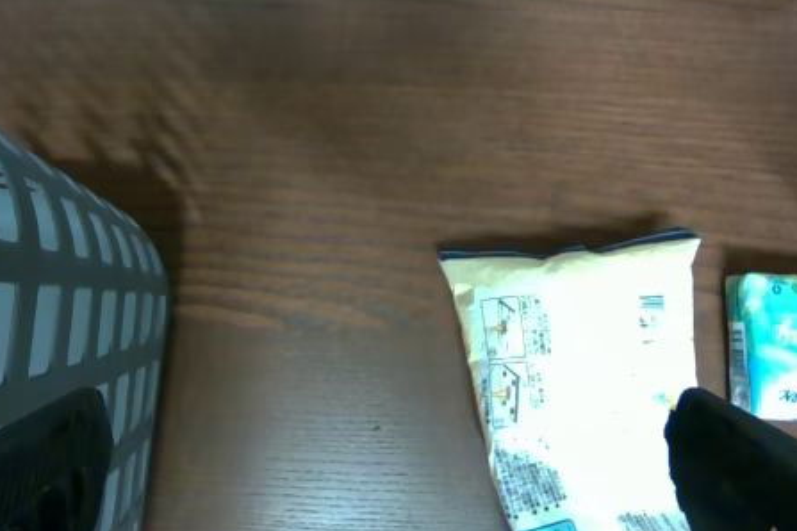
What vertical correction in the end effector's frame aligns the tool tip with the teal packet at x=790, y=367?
4.9 in down.
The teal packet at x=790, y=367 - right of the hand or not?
Yes.
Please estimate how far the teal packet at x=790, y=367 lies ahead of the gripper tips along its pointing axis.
About 6.2 in.
